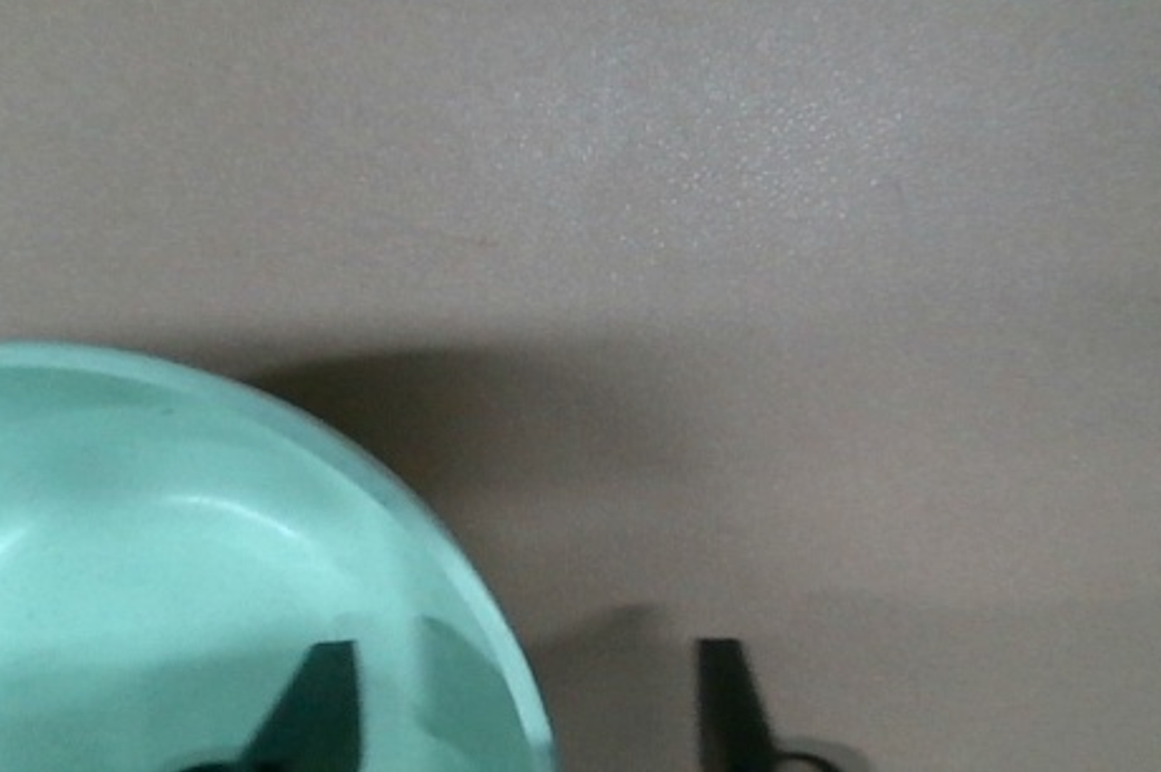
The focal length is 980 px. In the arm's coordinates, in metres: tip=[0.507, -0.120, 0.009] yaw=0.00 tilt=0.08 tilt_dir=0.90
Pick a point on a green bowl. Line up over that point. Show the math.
Green bowl: pixel (66, 561)
Going straight down, the gripper lands at: (527, 687)
Gap right in the picture ≈ -0.080 m
Gap up in the picture ≈ 0.020 m
Picture right, in the arm's axes = (cos(yaw), sin(yaw)) = (cos(0.00), sin(0.00)) = (1.000, 0.000)
Picture up, in the arm's axes = (-sin(yaw), cos(yaw)) = (0.000, 1.000)
Move = gap right × picture right + gap up × picture up = -0.080 × (1.000, 0.000) + 0.020 × (0.000, 1.000) = (-0.080, 0.020) m
New position = tip + move = (0.507, -0.120) + (-0.080, 0.020) = (0.427, -0.100) m
Distance to move = √((-0.080)² + 0.020²) = 0.082 m
Already lined up (within 0.02 m)? 0.082 ≥ 0.02, so no
